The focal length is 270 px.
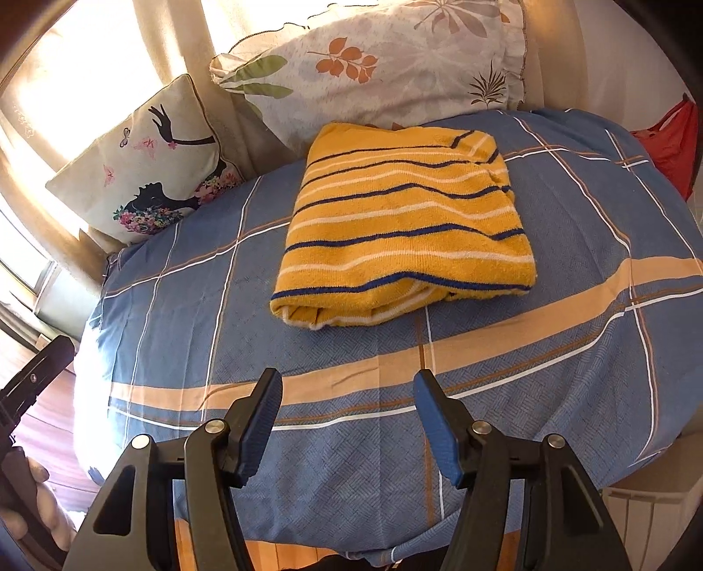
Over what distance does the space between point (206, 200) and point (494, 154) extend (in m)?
0.467

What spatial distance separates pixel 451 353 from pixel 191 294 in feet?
1.048

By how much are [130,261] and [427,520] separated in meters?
0.627

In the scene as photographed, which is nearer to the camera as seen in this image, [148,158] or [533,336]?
[533,336]

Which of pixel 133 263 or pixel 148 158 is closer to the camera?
pixel 148 158

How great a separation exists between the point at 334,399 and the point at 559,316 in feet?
0.610

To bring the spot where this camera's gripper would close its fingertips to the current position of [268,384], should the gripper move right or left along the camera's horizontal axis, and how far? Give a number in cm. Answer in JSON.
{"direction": "left", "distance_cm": 3.3}

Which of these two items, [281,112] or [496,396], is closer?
[496,396]

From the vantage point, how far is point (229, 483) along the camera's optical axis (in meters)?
0.060

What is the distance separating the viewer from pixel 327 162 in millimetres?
257

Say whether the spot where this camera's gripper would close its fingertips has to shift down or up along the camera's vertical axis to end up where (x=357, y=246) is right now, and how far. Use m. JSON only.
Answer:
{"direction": "up", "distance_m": 0.077}

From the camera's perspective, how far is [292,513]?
6.08 inches

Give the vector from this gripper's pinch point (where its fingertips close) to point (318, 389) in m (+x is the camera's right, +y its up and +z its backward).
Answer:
(-0.024, -0.033, -0.073)

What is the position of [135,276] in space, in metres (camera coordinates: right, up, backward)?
(-0.414, 0.047, -0.407)

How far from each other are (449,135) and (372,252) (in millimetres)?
175

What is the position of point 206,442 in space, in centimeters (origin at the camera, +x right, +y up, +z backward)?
(-4.3, -4.3, -6.5)

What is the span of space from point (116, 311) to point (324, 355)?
475mm

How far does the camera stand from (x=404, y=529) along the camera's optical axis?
13.0 centimetres

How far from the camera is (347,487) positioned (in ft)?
0.512

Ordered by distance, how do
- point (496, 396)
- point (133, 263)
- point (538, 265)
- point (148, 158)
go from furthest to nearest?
point (133, 263) → point (148, 158) → point (538, 265) → point (496, 396)

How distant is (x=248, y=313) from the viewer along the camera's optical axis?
0.870 feet

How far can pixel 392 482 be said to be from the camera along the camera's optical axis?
0.150 meters

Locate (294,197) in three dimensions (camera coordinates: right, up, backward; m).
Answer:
(-0.071, 0.137, -0.337)

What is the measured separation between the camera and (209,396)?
0.231 metres

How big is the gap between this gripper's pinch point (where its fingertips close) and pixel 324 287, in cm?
8.3

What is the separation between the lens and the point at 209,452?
0.061m

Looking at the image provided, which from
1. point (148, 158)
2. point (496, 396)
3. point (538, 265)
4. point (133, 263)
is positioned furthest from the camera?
point (133, 263)
